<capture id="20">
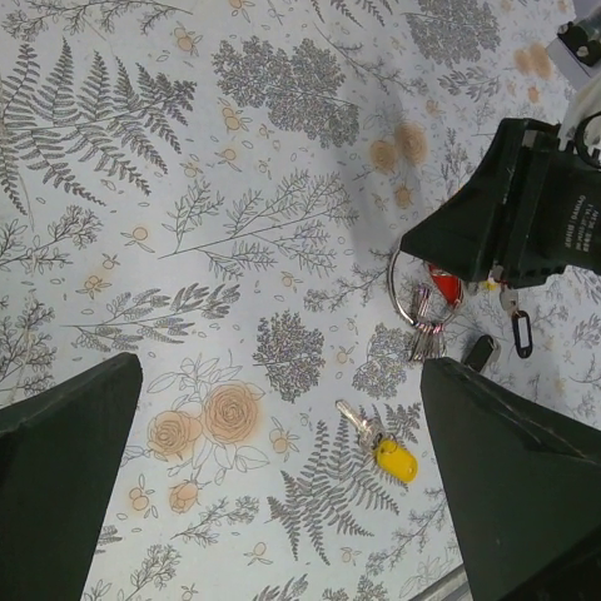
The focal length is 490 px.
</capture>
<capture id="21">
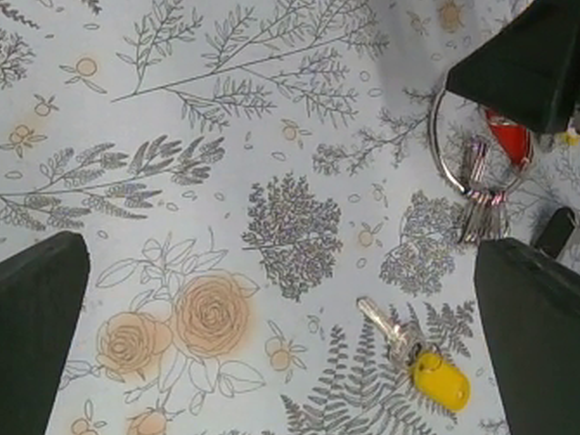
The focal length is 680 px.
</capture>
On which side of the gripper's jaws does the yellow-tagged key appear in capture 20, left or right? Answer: right
